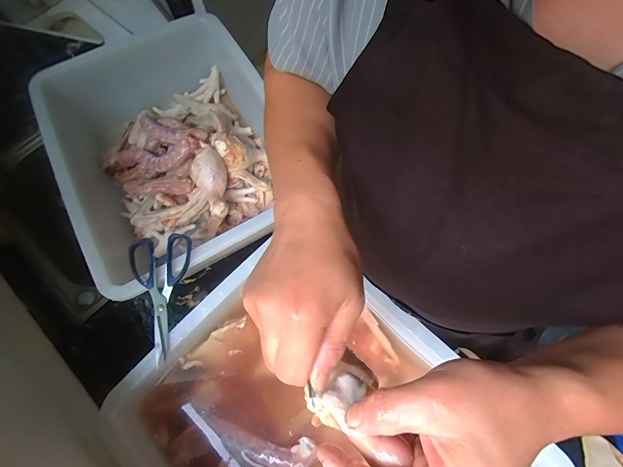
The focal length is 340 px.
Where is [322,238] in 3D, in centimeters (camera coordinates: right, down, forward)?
(0.8, 0.3, 23.4)

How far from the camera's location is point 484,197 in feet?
0.766

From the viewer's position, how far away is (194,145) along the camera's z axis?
63.2cm

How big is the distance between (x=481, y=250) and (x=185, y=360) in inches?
17.39

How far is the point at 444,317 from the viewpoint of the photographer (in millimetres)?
371

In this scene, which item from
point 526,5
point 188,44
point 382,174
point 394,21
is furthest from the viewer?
point 188,44

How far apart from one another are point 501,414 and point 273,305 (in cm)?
13.6

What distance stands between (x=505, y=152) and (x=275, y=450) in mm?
458

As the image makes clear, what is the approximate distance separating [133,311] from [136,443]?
25.1 cm

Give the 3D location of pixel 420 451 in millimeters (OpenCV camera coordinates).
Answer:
(62, 124, 194)

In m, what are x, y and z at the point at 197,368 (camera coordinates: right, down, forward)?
(-0.168, 0.200, 0.506)

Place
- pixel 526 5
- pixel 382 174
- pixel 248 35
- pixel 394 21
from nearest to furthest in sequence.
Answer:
1. pixel 526 5
2. pixel 394 21
3. pixel 382 174
4. pixel 248 35

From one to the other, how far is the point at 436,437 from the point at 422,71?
213 mm

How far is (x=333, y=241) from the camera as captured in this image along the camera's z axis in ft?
0.769

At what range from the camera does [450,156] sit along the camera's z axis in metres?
0.237

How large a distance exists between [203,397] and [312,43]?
47.8cm

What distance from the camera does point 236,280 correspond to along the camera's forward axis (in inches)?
20.06

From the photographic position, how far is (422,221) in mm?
285

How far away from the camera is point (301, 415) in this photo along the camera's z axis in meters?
0.491

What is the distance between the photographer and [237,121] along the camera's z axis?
0.772 metres

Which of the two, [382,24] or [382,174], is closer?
[382,24]

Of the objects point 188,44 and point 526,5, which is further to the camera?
point 188,44

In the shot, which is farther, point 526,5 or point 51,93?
point 51,93
